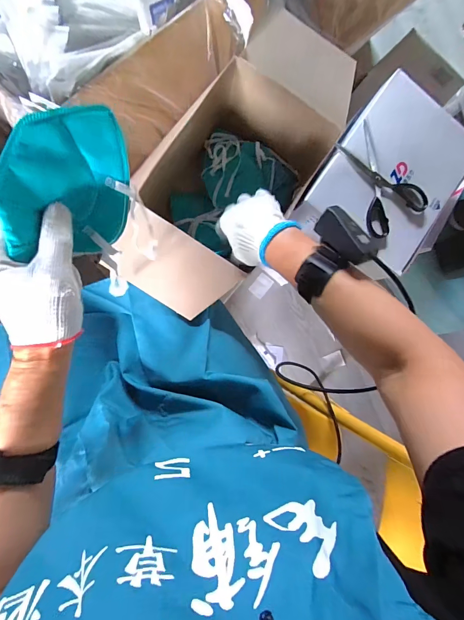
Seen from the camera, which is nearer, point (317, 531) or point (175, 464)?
point (317, 531)

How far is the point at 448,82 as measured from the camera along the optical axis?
82.9 cm

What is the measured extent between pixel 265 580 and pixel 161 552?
0.065 metres

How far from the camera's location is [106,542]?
0.686 ft

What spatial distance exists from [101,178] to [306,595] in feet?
1.066

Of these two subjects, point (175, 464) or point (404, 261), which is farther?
point (404, 261)

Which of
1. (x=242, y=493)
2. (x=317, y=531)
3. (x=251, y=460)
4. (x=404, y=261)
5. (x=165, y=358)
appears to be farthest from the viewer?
(x=404, y=261)

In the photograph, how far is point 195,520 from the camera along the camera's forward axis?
23.1 centimetres

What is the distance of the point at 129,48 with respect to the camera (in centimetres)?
44.3

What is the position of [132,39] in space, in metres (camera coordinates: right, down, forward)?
(-0.133, -0.358, 0.442)

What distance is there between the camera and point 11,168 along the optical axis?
9.41 inches

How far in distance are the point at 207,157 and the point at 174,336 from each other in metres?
0.359

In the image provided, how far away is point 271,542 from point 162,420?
265 millimetres

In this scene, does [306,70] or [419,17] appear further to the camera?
[419,17]

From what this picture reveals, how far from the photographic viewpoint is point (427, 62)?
812 mm

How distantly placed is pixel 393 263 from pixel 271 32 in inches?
15.61

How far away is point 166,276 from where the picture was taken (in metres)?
0.469

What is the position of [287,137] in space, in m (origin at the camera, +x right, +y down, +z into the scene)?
(0.098, -0.303, 0.587)

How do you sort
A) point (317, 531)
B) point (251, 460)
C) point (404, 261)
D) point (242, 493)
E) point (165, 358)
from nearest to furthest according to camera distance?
1. point (317, 531)
2. point (242, 493)
3. point (251, 460)
4. point (165, 358)
5. point (404, 261)

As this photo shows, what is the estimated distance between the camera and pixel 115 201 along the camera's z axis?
1.001 feet

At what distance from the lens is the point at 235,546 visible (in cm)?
20.8

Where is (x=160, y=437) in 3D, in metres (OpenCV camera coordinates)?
(-0.086, 0.152, 0.400)

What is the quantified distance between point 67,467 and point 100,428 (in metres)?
0.059
